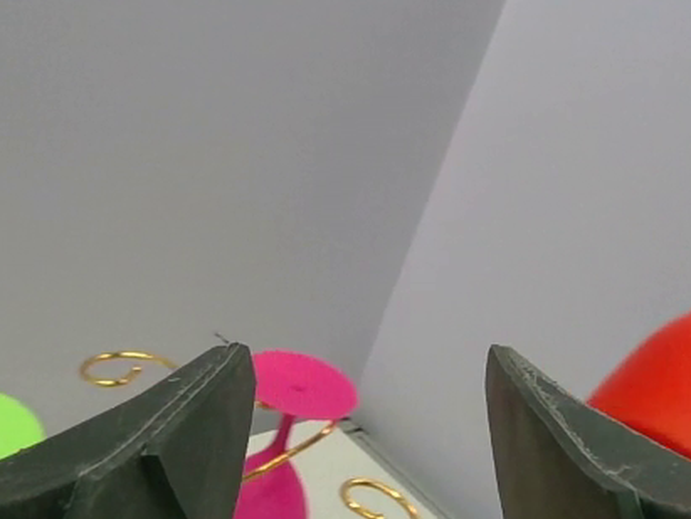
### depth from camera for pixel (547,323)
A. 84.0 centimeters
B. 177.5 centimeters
A.

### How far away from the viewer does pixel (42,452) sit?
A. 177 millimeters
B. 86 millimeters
B.

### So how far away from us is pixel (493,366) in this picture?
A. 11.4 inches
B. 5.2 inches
B.

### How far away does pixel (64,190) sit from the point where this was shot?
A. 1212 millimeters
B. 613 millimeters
B.

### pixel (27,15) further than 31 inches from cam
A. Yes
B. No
B.

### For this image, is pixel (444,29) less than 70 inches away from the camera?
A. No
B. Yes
B.

